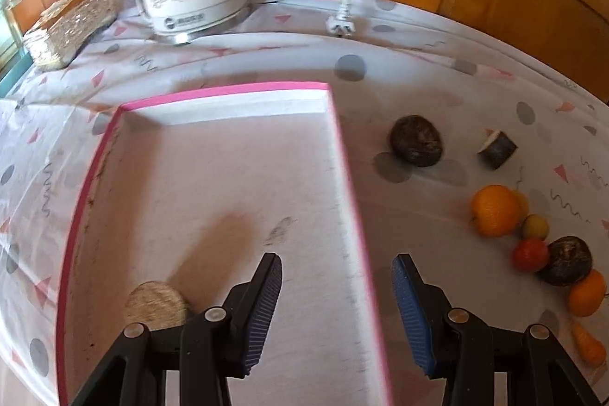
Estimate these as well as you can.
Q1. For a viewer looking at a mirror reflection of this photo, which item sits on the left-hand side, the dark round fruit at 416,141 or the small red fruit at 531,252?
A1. The small red fruit

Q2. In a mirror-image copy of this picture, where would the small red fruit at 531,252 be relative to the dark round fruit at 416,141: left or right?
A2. Left

